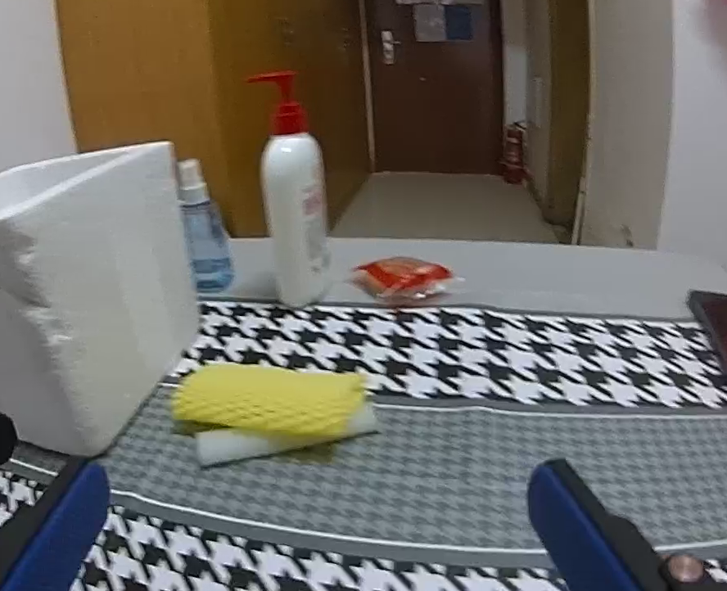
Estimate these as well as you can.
Which of these two is further from the camera: the surface at (x=121, y=211), the surface at (x=558, y=109)?
=> the surface at (x=558, y=109)
From the camera's point of view, which is nearer: the surface at (x=664, y=481) or the surface at (x=538, y=190)?
=> the surface at (x=664, y=481)
Which one is farther, camera-wise: the surface at (x=467, y=196) or the surface at (x=444, y=554)?
=> the surface at (x=467, y=196)
If I'm looking through this camera, how far away is the surface at (x=389, y=205)? Answer in metres.
=> around 3.14m
